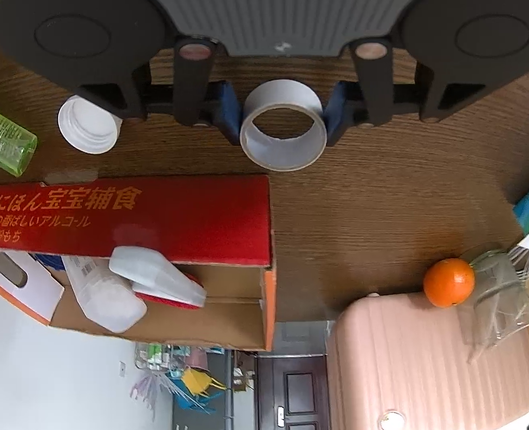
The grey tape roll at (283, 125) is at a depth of 167mm.
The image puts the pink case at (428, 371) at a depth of 285mm.
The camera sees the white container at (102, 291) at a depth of 205mm.
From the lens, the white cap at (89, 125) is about 149mm away.
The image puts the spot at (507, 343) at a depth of 285mm.
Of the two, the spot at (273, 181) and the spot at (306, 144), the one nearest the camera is the spot at (306, 144).
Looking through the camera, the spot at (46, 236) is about 162mm away.
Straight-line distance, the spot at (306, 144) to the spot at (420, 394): 311mm.
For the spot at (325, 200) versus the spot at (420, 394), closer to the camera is the spot at (325, 200).
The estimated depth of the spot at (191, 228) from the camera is 168mm.
